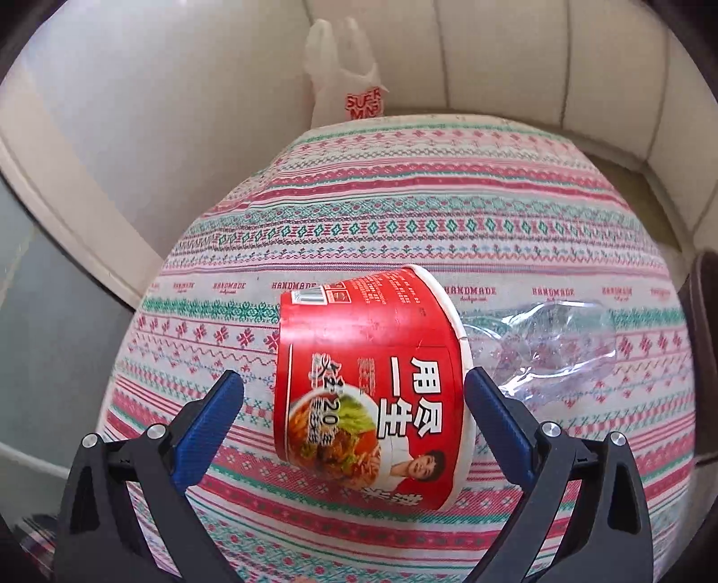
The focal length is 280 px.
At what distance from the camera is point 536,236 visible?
202mm

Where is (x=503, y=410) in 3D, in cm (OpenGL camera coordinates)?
(4.9, -3.7, -7.6)

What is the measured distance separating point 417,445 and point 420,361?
0.112ft

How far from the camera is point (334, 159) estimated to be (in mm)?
332

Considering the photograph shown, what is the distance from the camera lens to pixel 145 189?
33.9 cm

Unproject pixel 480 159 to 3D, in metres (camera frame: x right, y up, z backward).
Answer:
(0.150, 0.163, -0.274)

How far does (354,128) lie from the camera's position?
1.242ft

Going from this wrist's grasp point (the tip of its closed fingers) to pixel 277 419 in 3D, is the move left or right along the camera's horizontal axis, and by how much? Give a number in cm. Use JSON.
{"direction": "left", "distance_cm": 3.1}

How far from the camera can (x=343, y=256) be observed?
235mm

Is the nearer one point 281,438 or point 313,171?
point 281,438

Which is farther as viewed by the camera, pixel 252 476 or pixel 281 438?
pixel 252 476

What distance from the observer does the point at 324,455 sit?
0.097 m

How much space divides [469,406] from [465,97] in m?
0.949

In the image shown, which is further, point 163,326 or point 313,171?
point 313,171

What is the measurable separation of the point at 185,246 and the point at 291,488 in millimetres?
313

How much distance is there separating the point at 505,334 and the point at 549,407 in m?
0.061

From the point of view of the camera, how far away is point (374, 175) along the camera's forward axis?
29.3 centimetres

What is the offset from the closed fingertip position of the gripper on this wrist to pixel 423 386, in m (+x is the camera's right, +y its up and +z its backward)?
(0.028, 0.000, 0.028)

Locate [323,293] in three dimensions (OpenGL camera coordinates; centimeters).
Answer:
(-1.4, 0.1, -12.8)

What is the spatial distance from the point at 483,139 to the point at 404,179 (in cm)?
14.9

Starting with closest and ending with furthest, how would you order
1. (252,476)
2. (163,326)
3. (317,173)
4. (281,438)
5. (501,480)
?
(281,438) < (501,480) < (252,476) < (163,326) < (317,173)

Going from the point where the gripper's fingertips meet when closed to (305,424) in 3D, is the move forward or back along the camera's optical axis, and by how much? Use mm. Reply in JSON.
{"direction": "back", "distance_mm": 31}

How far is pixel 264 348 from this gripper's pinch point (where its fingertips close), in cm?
10.4

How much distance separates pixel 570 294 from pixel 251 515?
0.288 metres

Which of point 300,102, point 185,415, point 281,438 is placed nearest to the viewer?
point 185,415

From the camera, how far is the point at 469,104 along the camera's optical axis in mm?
688

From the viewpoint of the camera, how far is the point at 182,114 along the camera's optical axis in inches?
13.96
